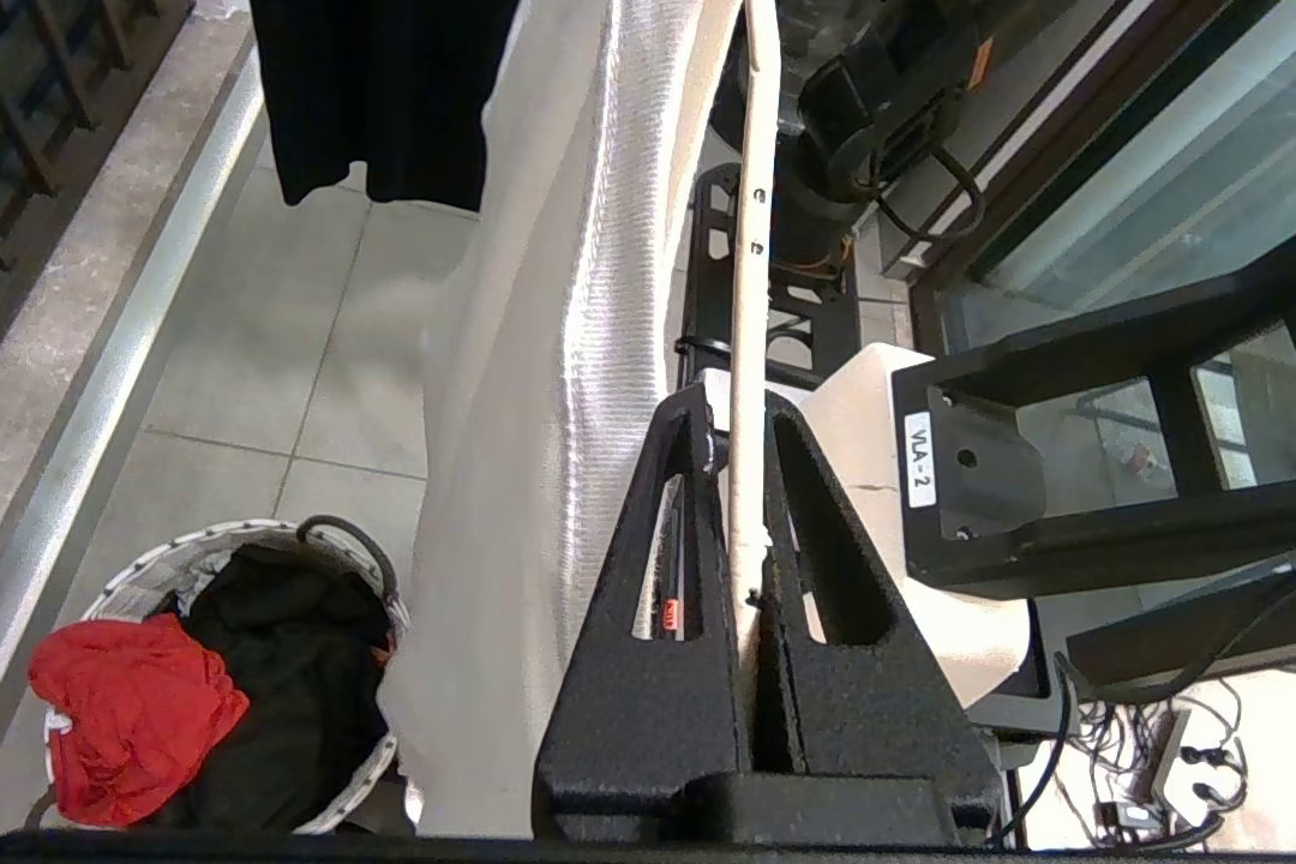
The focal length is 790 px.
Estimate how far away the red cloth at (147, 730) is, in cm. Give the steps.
Actual size ≈ 18.4 cm
Endpoints: (123, 621), (163, 803)
Apparent size = sqrt((163 - 123)^2 + (803 - 621)^2) = 186 px
Depth = focal length * actual size / apparent size = 790 * 18.4 / 186 = 78.2 cm
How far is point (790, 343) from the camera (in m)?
0.623
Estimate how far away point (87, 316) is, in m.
0.979
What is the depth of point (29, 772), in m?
0.978
